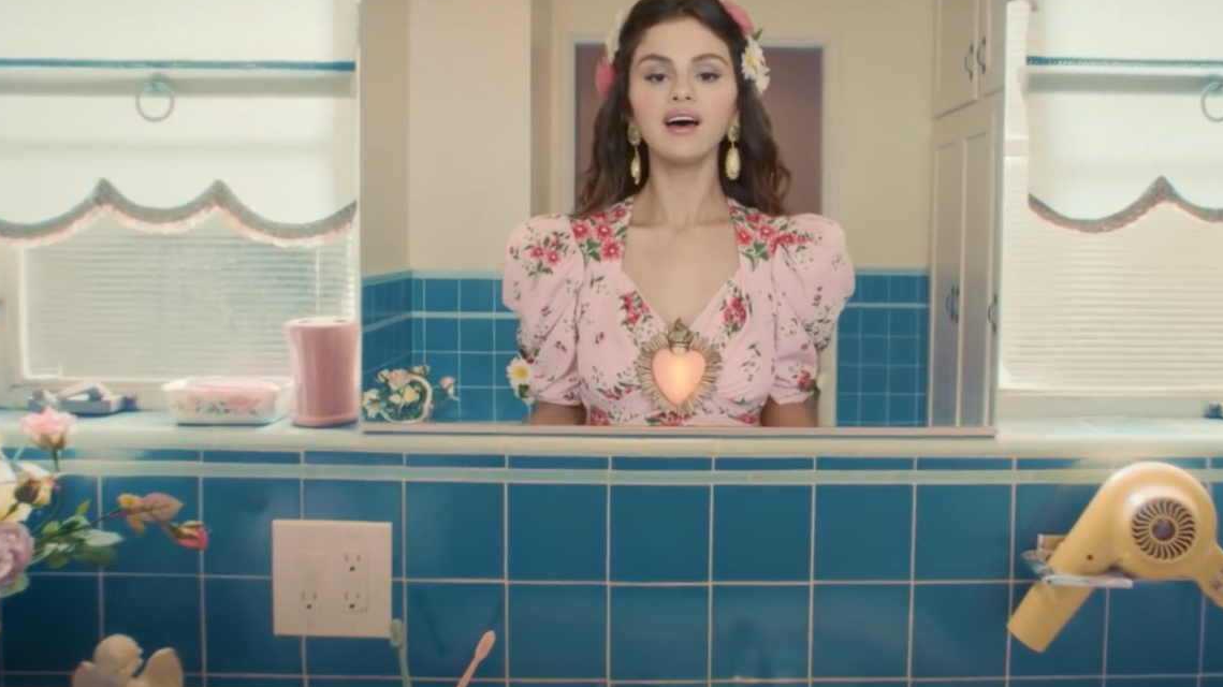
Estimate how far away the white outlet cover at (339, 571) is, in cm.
115.1
